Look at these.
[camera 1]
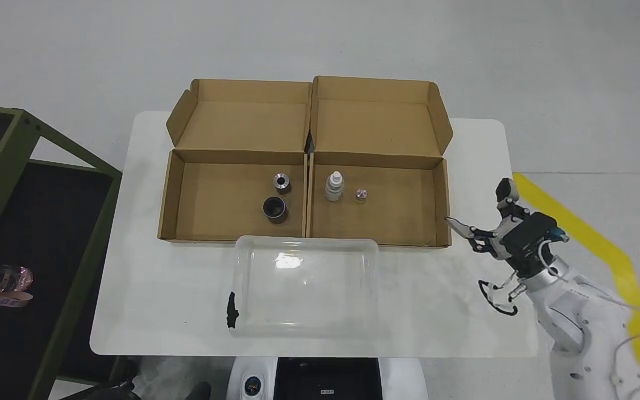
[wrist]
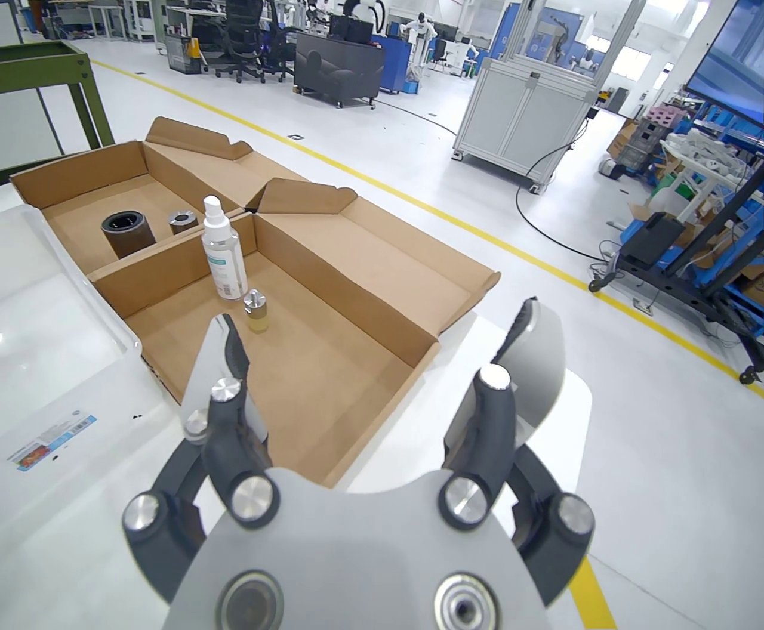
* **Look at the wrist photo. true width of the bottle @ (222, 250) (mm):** 40
